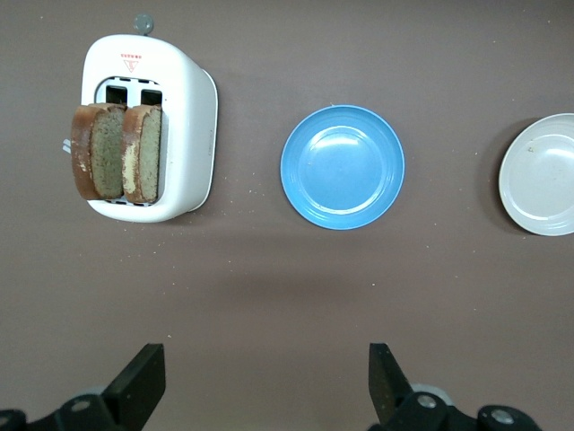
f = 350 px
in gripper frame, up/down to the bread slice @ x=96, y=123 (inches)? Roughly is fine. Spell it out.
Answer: Up six inches.
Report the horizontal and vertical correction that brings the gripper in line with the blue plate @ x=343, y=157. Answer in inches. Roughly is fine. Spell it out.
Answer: Right four inches, up five inches.
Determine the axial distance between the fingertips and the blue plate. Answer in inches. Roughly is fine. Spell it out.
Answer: Sixteen inches.
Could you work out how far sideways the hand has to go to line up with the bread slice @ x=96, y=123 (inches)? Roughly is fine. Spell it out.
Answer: Left seven inches.
